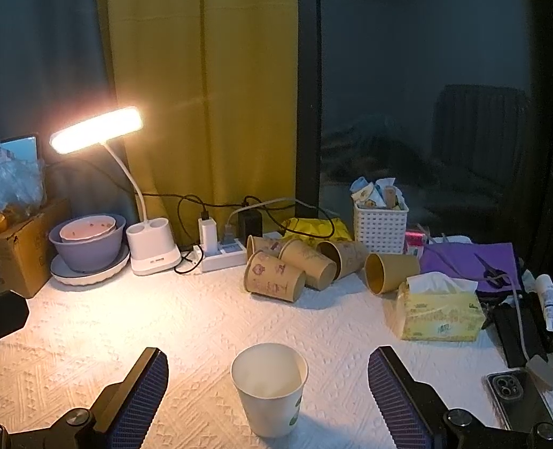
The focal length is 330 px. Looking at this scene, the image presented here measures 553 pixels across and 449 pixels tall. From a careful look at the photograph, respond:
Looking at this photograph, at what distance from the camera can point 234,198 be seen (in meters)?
0.651

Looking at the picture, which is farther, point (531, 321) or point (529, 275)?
point (529, 275)

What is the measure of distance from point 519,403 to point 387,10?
78.3 cm

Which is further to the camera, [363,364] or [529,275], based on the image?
[529,275]

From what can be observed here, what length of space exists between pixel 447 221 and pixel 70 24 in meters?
1.065

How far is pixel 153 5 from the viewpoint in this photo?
0.462 m

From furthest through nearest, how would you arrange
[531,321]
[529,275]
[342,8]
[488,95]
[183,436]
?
1. [488,95]
2. [342,8]
3. [529,275]
4. [531,321]
5. [183,436]

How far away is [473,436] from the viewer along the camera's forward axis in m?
0.057

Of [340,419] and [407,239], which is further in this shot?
[407,239]

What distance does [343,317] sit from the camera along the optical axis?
1.541 ft

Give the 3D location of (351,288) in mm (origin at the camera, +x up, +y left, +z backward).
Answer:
(-107, -130, -547)

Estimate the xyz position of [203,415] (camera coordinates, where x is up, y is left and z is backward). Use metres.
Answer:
(-0.205, 0.079, -0.305)

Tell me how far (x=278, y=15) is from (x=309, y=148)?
0.287 m

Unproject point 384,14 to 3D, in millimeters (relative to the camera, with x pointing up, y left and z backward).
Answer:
(492, -248, -615)

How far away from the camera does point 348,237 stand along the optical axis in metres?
0.630

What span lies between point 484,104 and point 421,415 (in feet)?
3.185

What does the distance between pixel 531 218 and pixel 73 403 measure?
1.251 metres

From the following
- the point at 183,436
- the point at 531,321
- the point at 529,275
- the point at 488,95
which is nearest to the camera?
the point at 183,436

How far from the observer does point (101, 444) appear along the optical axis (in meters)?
0.058

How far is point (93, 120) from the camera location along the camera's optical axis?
1.362 feet

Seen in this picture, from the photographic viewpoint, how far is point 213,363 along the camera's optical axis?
1.258 ft

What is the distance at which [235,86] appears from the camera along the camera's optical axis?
55.0cm

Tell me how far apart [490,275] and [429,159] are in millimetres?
380
